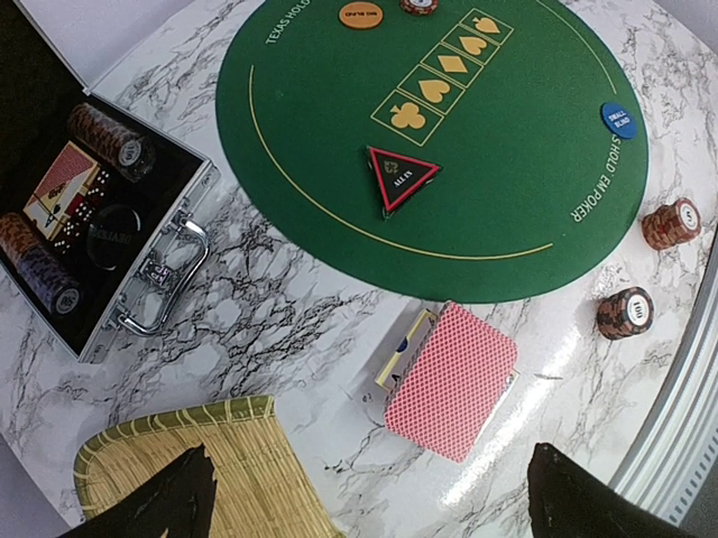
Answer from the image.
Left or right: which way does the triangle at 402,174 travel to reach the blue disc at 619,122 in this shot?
Right.
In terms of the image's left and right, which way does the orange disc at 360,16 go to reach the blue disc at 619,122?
Right.
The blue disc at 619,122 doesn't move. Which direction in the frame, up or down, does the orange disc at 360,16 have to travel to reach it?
Down.
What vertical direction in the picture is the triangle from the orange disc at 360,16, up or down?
Down.
